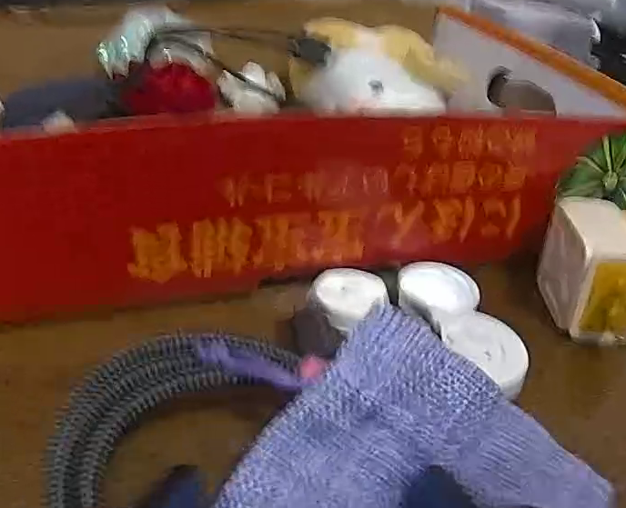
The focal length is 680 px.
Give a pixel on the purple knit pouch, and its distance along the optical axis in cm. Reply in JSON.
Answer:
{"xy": [370, 472], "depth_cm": 14.8}

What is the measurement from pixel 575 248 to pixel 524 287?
39mm

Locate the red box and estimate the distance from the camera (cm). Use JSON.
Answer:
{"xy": [225, 216], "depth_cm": 21.9}

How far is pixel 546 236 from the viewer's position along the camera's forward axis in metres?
0.260

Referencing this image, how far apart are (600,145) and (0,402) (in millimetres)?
239

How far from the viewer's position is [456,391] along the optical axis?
6.43 inches

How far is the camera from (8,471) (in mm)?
164

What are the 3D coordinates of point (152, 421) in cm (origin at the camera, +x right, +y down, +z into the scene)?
(-4.6, 4.7, 18.6)

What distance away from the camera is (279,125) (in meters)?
0.207

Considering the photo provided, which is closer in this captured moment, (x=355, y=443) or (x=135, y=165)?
(x=355, y=443)

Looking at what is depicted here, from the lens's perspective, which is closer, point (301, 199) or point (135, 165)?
point (135, 165)

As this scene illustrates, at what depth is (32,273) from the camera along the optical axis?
0.207 m

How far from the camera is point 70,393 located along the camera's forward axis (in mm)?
193

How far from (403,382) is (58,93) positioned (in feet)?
0.866

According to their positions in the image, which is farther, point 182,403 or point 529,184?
point 529,184

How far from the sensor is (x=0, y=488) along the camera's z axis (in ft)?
0.521

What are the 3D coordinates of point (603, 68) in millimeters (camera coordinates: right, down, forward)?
(300, -198, 646)

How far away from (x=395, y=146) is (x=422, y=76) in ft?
0.451

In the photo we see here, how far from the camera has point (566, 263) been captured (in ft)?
0.783
